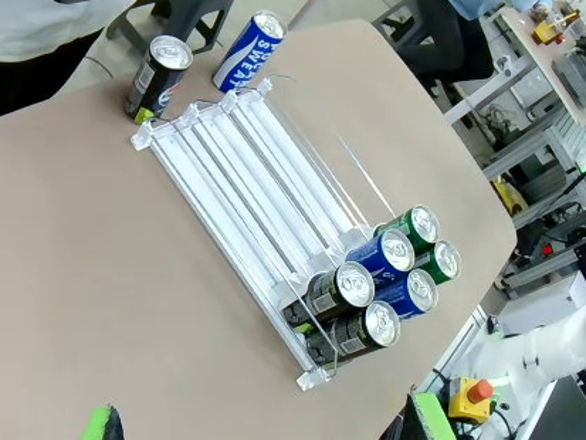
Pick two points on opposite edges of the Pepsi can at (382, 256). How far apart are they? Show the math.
Physical span ~ 5.5 cm
Opposite edges: (371, 239), (397, 280)
Span in the image = sqrt((397 - 371)**2 + (280 - 239)**2) = 49 px
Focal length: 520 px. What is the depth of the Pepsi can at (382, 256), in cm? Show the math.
Depth = focal length * physical span / span in the image = 520 * 5.5 / 49 = 58.4 cm
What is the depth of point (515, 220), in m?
2.158
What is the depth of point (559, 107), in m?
2.112
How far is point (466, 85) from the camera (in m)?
2.968
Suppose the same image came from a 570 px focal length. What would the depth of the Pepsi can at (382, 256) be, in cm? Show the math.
Depth = focal length * physical span / span in the image = 570 * 5.5 / 49 = 64.0 cm
